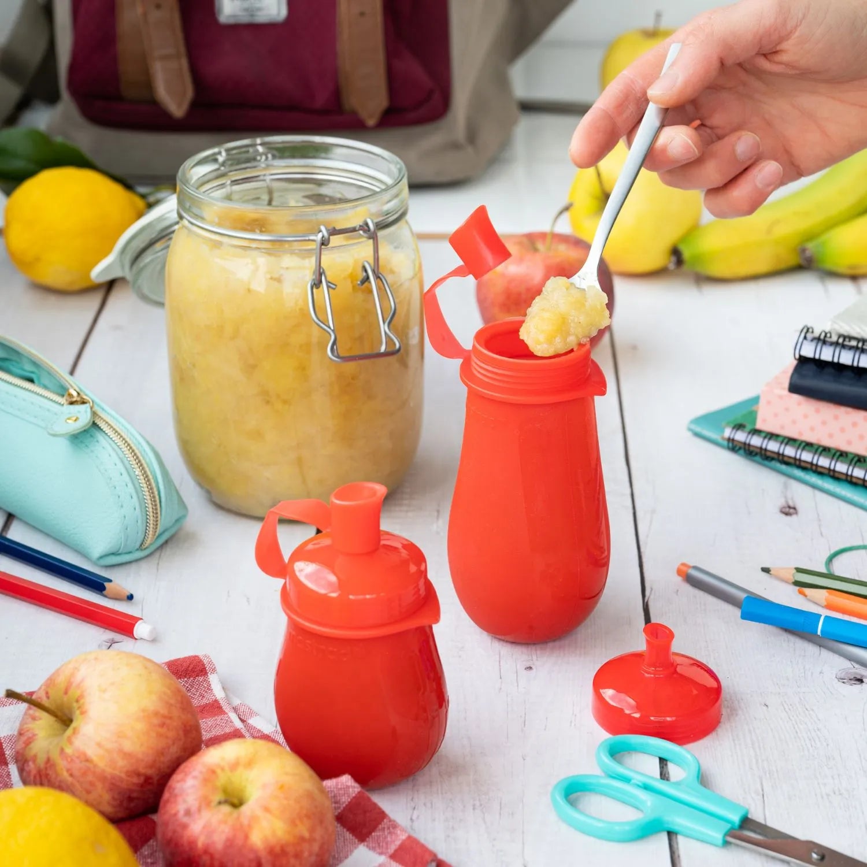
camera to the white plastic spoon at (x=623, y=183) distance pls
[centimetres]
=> 76.8
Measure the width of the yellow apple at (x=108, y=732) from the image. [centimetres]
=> 6.6
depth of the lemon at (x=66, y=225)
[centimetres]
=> 104.0
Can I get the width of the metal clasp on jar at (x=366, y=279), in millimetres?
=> 35
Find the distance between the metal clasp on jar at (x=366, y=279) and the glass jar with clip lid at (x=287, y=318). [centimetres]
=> 3.8
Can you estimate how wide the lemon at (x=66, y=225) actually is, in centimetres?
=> 7.2
